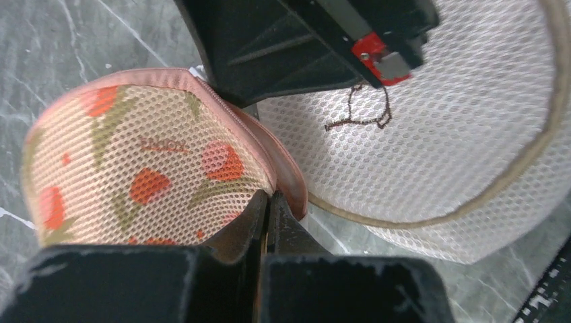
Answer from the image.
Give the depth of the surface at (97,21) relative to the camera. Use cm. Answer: about 22.2cm
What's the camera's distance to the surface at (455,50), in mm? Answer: about 139mm
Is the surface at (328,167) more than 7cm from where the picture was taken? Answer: yep
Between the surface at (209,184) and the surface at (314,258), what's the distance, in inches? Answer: about 5.0in
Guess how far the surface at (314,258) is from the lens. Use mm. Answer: about 34mm
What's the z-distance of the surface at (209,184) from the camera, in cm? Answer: about 15.3cm
